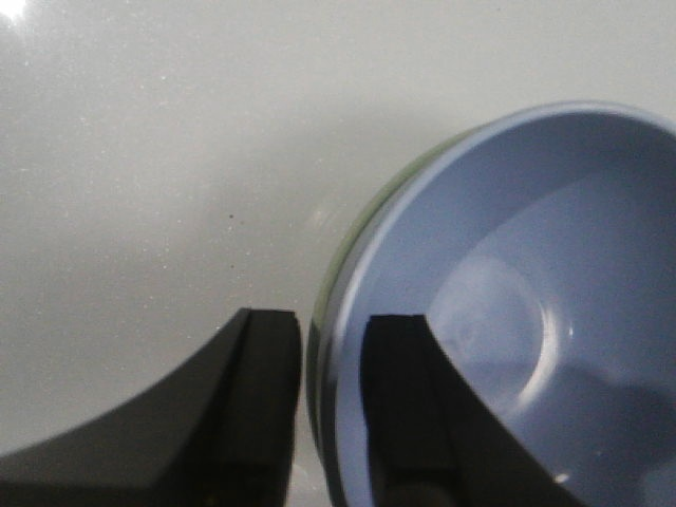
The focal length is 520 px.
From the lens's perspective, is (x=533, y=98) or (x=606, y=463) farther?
(x=533, y=98)

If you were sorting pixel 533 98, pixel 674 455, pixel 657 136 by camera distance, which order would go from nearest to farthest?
pixel 657 136 → pixel 674 455 → pixel 533 98

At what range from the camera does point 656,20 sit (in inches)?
7.68

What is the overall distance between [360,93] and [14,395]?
0.15m

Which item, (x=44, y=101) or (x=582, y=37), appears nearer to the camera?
(x=44, y=101)

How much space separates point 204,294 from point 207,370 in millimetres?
92

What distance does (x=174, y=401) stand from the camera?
0.255 feet

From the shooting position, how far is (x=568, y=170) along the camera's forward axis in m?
0.15

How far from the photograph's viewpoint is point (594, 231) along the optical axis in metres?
0.16

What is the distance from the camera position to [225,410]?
8.2cm

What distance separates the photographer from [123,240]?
0.564 ft

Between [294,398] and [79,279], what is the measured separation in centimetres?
11.2

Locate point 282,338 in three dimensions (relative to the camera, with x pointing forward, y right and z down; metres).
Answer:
(0.103, -0.011, 0.021)

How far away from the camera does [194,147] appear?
6.84 inches

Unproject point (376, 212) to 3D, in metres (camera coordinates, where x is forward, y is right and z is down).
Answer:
(0.125, 0.009, -0.005)

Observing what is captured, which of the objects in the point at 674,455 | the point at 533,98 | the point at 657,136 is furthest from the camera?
the point at 533,98

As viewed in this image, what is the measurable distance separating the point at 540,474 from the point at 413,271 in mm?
89

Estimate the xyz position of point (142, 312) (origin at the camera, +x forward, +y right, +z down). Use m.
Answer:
(0.174, -0.065, 0.027)

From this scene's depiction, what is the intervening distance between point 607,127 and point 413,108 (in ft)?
0.23

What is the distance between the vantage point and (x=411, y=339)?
10.6 centimetres

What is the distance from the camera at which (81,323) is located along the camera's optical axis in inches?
6.76

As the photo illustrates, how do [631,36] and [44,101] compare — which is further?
[631,36]

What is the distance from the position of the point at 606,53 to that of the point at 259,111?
0.422 ft
